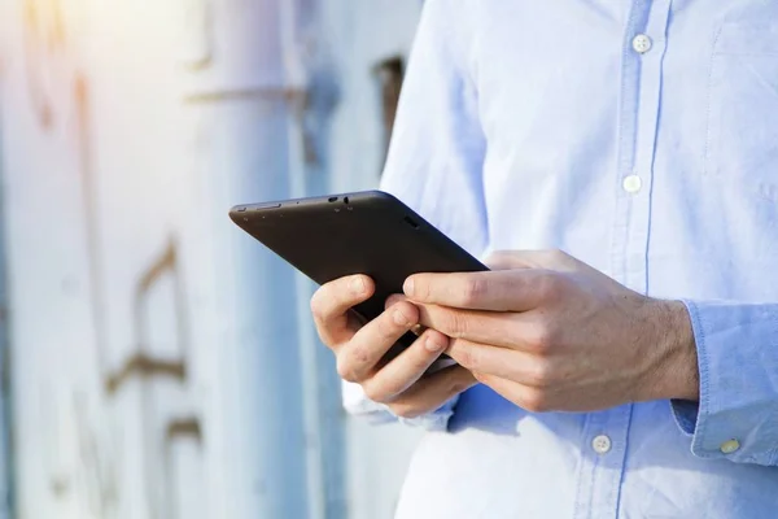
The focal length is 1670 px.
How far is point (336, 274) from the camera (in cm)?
109.0
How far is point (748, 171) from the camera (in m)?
1.067
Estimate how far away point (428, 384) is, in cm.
111.1
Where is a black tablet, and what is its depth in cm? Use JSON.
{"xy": [354, 240], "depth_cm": 102.9}
